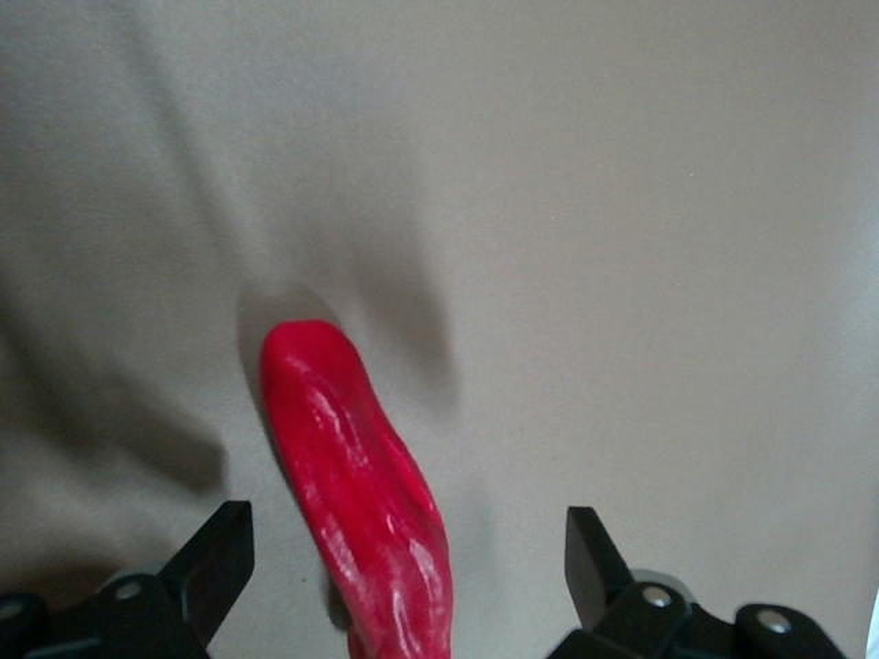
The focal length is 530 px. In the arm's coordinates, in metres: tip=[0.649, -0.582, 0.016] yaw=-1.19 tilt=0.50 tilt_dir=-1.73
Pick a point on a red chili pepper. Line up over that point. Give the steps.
Red chili pepper: pixel (359, 481)
Spot straight below the gripper: (410, 536)
Offset right in the image ≈ -0.016 m
Offset up in the image ≈ 0.030 m
Image right, in the arm's axes = (cos(yaw), sin(yaw)) = (cos(-1.19), sin(-1.19)) = (0.372, -0.928)
Image up, in the arm's axes = (-sin(yaw), cos(yaw)) = (0.928, 0.372)
Move = offset right × image right + offset up × image up = -0.016 × (0.372, -0.928) + 0.030 × (0.928, 0.372) = (0.022, 0.026) m
Target = tip + move = (0.649, -0.582) + (0.022, 0.026) = (0.671, -0.556) m
Length of the move = √(0.022² + 0.026²) = 0.034 m
Lined up before moving (within 0.02 m)? 0.034 ≥ 0.02, so no
